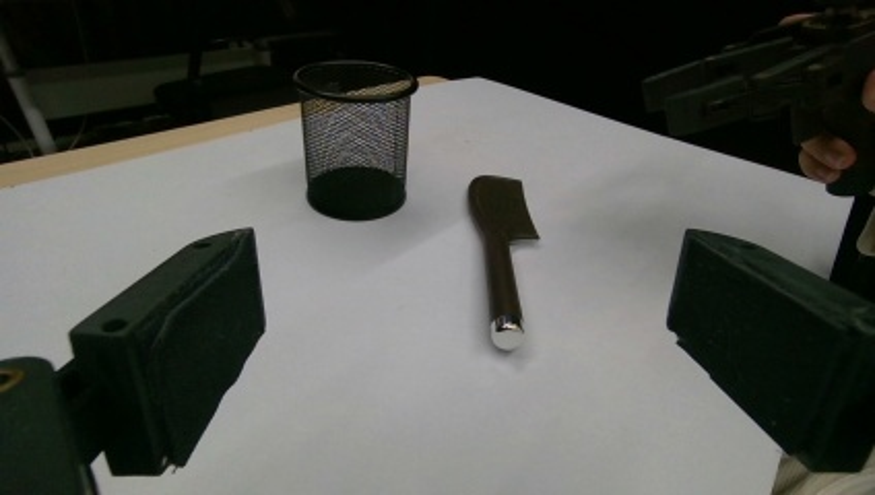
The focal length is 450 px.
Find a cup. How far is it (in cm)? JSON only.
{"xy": [351, 128], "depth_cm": 30.9}
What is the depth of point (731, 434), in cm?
22.7
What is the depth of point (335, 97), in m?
0.292
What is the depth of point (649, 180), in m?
0.465
